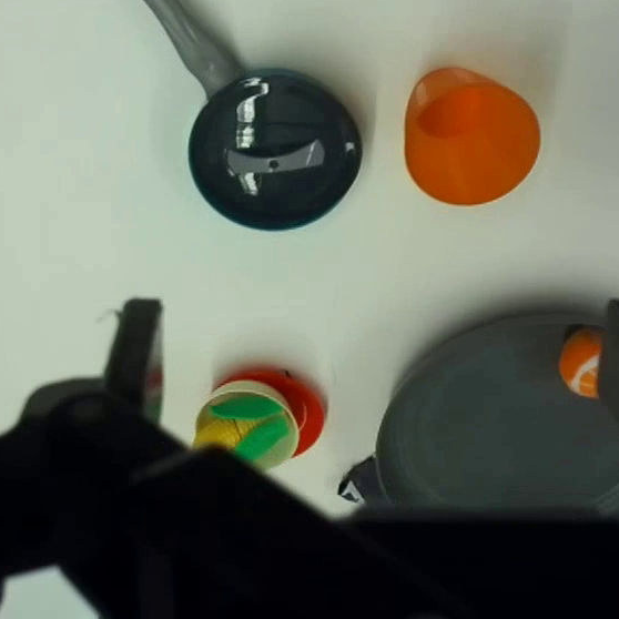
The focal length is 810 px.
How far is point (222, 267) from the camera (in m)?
0.631
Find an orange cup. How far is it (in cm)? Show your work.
Position in the image: (470, 123)
Endpoints: (472, 72), (472, 204)
Span in pixels = 204 - 72 = 132 px
Real span: about 8.3 cm
Depth = focal length * real span / span in pixels = 810 * 8.3 / 132 = 50.9 cm
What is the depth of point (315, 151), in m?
0.536
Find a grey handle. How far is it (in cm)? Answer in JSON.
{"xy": [210, 62], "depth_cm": 52.8}
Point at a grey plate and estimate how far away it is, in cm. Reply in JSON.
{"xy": [496, 443], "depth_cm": 68.0}
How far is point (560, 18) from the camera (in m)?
0.526
